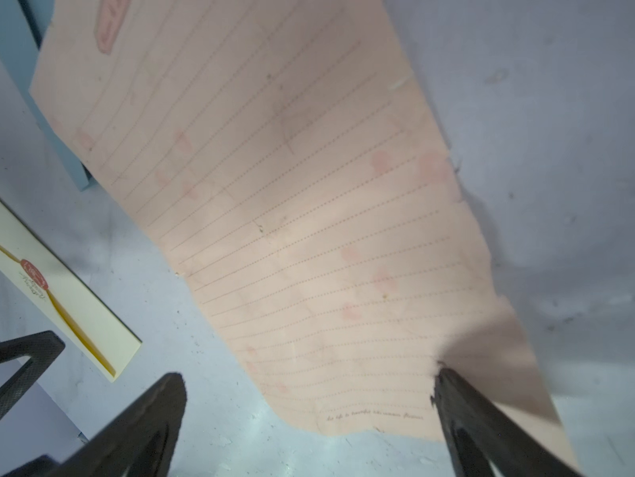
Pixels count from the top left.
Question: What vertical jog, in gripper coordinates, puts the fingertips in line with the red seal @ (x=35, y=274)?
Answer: Move 4.7 centimetres down.

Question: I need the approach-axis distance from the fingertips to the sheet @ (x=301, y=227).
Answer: 3.0 centimetres.

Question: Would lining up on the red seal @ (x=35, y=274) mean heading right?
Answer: no

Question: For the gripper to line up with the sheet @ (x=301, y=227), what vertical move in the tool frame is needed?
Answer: 4.4 centimetres up in the tool frame.

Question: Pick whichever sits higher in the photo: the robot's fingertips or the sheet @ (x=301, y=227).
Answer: The sheet @ (x=301, y=227) is higher in the photo.

